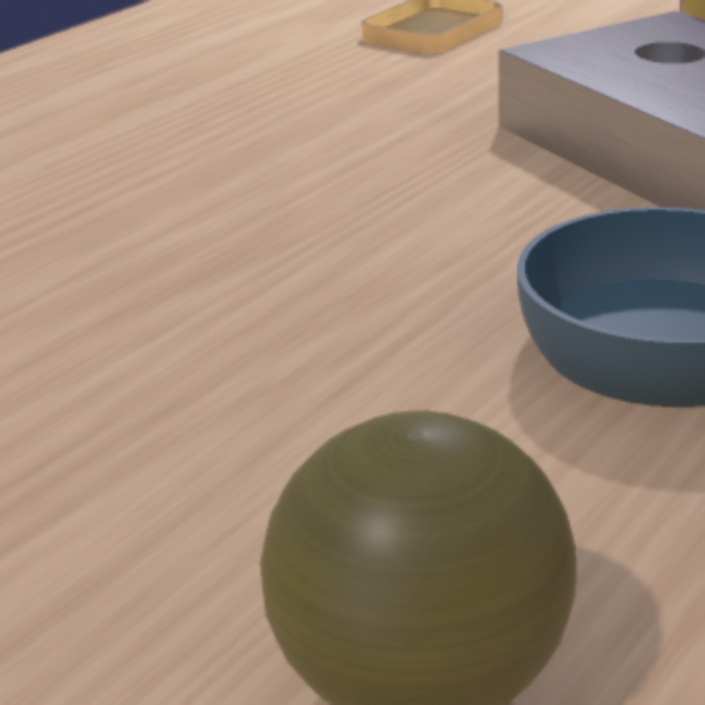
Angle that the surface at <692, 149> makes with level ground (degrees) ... 90°
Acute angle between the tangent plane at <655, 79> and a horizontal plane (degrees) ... 0°
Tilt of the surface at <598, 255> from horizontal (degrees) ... 74°
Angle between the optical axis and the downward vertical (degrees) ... 61°
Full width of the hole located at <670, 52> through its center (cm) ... 3.0cm
